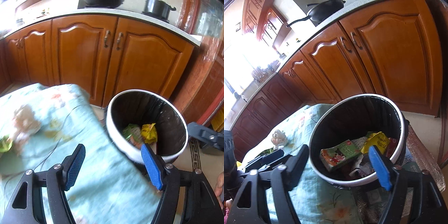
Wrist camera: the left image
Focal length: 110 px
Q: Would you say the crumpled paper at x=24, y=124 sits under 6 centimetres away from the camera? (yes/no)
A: no
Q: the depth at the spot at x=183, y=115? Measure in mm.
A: about 577 millimetres
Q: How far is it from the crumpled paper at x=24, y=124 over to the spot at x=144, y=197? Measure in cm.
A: about 22.7 centimetres
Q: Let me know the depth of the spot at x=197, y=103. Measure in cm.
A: about 45.4 centimetres
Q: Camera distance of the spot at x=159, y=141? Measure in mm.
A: about 302 millimetres
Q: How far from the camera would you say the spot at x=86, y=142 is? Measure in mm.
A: about 171 millimetres
